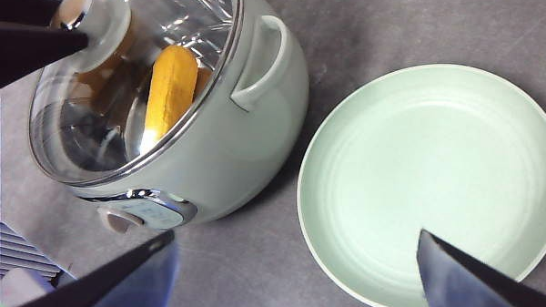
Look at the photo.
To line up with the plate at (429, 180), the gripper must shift right.
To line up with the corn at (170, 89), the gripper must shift left.
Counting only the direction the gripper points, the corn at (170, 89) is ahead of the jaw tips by 28.4 centimetres.
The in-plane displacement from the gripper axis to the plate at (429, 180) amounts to 10.6 centimetres to the right and 6.3 centimetres down.
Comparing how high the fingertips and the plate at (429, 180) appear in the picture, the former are lower.
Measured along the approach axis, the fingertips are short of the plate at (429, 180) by 18.8 centimetres.
